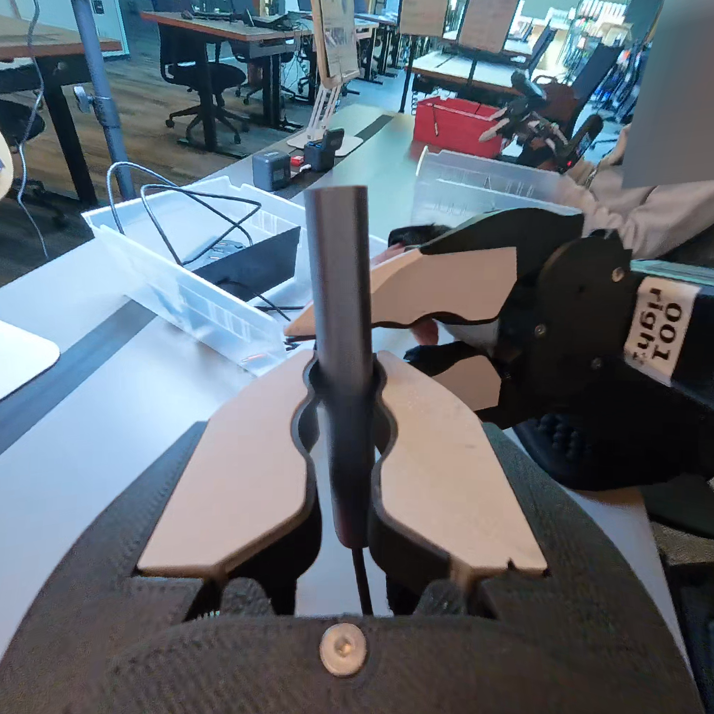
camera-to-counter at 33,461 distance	31.3 centimeters
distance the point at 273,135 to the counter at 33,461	404.9 centimeters
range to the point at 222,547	6.3 centimeters
